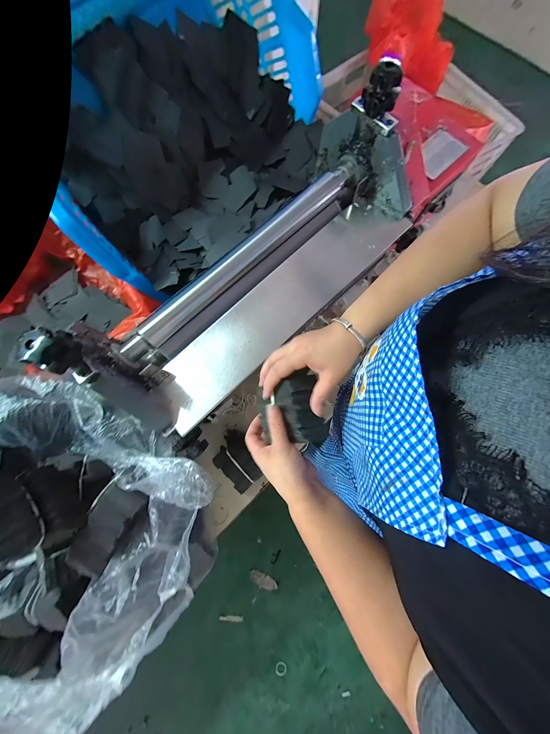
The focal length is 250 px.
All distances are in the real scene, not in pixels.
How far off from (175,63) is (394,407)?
685 mm

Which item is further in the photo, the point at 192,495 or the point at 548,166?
the point at 192,495

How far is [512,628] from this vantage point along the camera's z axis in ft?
0.39

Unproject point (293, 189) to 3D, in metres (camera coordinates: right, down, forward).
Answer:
(0.041, -0.382, 0.533)

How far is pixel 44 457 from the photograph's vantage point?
385 mm

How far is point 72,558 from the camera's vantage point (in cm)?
31.1

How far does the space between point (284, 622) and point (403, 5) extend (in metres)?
2.20

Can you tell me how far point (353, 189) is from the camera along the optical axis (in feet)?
1.43

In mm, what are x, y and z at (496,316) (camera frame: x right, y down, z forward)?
(141, -32, 158)

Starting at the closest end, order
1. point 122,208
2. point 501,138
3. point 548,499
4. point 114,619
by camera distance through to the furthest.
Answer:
point 548,499
point 114,619
point 122,208
point 501,138

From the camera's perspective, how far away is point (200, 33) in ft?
1.51

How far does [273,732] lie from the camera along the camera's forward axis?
0.95 m

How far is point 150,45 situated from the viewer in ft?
1.36

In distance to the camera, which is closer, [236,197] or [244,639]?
[236,197]

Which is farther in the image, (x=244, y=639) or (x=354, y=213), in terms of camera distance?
(x=244, y=639)

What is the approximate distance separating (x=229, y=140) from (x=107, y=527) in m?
0.72

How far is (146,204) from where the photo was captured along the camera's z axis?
46.0 centimetres

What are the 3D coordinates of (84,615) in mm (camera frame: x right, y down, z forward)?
(-238, 311, 310)

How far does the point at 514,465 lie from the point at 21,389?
0.52 meters

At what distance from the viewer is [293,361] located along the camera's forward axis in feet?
1.00

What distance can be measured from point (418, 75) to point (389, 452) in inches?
50.16

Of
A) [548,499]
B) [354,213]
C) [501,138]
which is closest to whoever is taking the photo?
[548,499]

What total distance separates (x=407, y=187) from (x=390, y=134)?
0.254 feet
